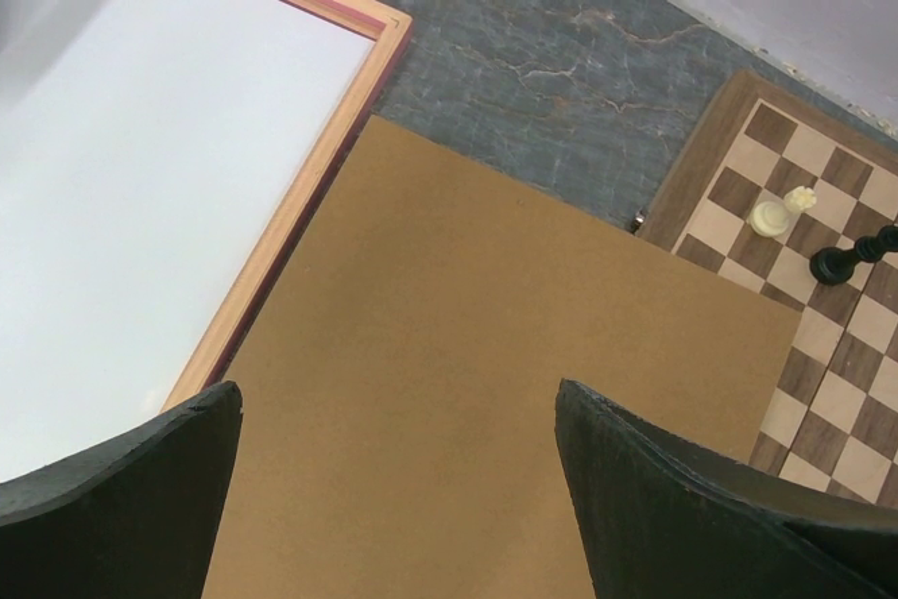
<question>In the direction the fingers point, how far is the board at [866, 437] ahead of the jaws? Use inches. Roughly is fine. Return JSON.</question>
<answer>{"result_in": 4}</answer>
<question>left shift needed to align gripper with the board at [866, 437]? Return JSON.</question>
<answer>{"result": false}</answer>
